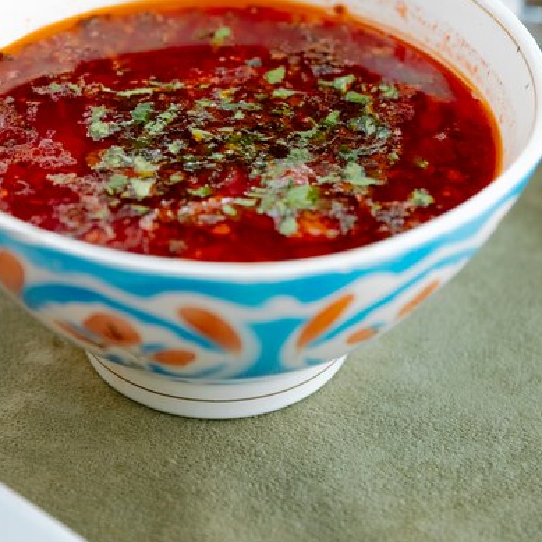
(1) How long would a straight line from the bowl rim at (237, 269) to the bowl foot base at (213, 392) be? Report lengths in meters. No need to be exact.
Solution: Approx. 0.07 m.
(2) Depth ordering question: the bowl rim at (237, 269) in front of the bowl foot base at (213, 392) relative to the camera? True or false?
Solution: True.
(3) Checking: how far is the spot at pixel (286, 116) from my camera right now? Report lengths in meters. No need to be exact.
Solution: Approx. 0.45 m.
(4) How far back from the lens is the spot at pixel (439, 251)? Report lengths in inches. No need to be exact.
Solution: Approx. 15 in.
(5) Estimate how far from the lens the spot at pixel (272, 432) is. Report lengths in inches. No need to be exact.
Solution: Approx. 17 in.
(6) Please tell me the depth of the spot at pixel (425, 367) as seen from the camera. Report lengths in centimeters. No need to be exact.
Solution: Approx. 45 cm.
